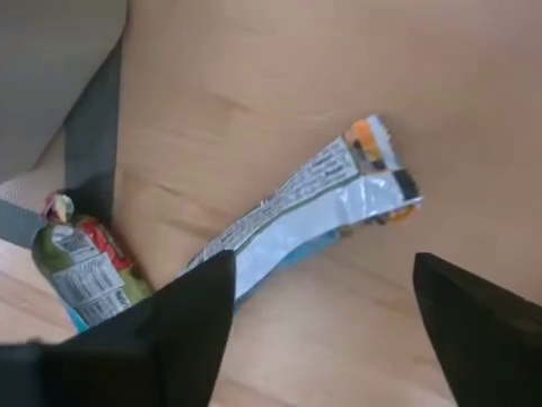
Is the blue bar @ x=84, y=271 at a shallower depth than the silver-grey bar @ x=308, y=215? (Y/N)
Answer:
N
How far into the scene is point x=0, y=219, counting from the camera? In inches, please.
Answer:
I'd say 8 inches.
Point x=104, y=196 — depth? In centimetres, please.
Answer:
I'd say 18 centimetres.
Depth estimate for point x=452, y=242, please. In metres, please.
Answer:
About 0.14 metres from the camera.
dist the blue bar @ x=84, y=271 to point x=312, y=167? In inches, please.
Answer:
Just about 4 inches.
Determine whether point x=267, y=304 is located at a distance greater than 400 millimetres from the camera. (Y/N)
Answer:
N
